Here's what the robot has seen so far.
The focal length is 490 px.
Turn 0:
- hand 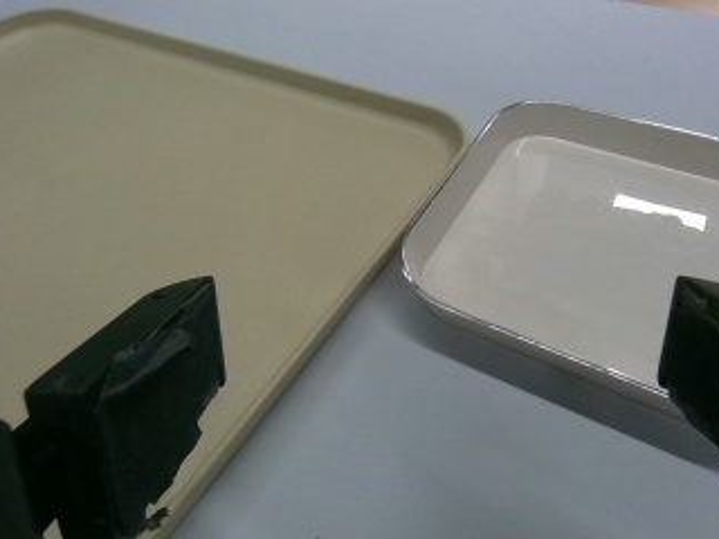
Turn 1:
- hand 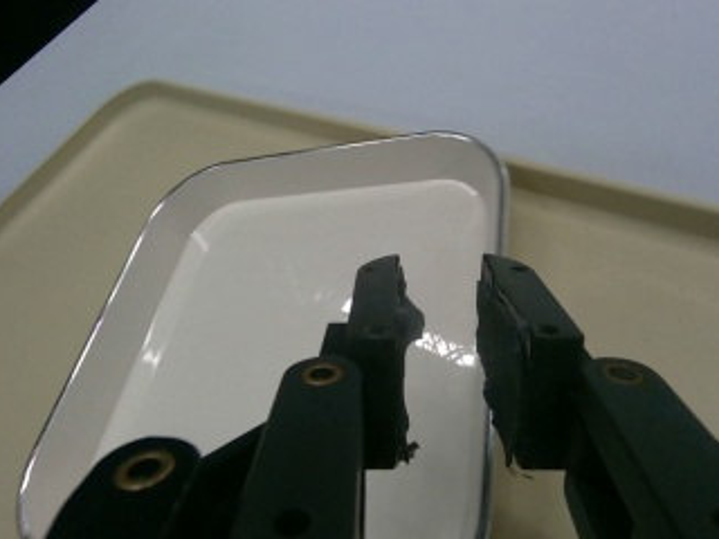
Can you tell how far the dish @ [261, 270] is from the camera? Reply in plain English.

Estimated at 0.200 metres.

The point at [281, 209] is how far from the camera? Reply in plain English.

Looks like 0.213 metres.

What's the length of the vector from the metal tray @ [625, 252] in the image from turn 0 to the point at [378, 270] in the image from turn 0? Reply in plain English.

My estimate is 0.106 metres.

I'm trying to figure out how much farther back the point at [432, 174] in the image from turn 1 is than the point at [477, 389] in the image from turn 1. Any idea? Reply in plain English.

Just about 0.044 metres.

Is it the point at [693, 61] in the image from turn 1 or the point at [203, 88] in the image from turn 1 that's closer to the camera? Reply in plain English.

Going with the point at [693, 61] in the image from turn 1.

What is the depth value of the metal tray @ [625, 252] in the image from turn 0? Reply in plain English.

Around 0.200 metres.

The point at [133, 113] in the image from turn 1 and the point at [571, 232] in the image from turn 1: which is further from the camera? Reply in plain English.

That's the point at [133, 113] in the image from turn 1.

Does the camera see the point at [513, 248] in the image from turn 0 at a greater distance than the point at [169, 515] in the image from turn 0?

Yes.

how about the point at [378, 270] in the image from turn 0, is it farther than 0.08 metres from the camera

Yes.

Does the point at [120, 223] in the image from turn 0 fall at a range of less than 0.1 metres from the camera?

No.

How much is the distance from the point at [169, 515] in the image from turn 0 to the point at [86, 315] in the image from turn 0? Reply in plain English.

Close to 0.094 metres.

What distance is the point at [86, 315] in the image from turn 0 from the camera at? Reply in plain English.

It's 0.199 metres away.

